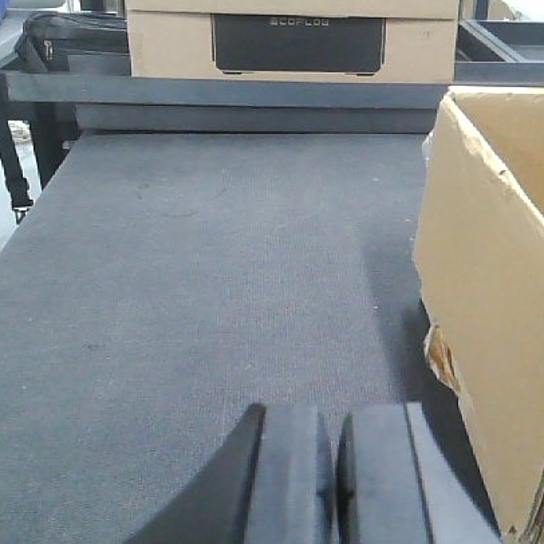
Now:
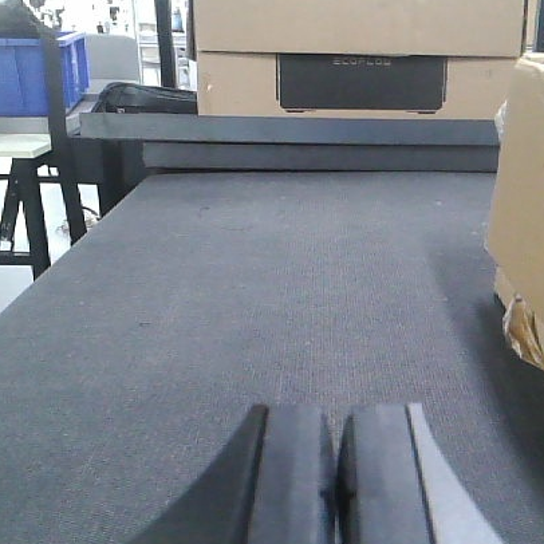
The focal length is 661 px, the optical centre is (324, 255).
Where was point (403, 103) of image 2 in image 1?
[342, 64]
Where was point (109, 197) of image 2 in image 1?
[42, 137]
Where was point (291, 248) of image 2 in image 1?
[232, 242]
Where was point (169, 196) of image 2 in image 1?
[107, 169]
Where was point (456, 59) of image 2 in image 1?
[394, 21]
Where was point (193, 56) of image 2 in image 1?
[125, 12]
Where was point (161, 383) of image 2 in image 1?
[114, 420]
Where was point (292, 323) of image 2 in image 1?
[234, 342]
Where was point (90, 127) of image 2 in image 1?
[19, 90]
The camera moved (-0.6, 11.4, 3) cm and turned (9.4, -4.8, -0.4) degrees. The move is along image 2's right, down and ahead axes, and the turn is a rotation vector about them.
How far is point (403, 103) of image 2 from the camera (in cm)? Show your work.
Match in image 1: (342, 64)
Lens distortion: small
With the camera's turn undone = (342, 64) rotated by (-9.4, 4.8, 0.4) degrees = (397, 177)
Parallax in y = 177 - 103 = 74 px
Pixels from centre = 177 - 255 = -78 px
Depth = (focal length * move down - pixels from centre * move ahead) / parallax = (661 * 11.4 - (-78) * 3) / 74 = (7535.4 - (-234)) / 74 = 7769.4 / 74 = 105.0 cm
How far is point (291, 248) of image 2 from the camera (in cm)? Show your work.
Match in image 1: (232, 242)
Lens distortion: small
With the camera's turn undone = (232, 242) rotated by (-9.4, 4.8, 0.4) degrees = (287, 350)
Parallax in y = 350 - 248 = 102 px
Pixels from centre = 350 - 255 = 95 px
Depth = (focal length * move down - pixels from centre * move ahead) / parallax = (661 * 11.4 - 95 * 3) / 102 = (7535.4 - 285) / 102 = 7250.4 / 102 = 71.1 cm
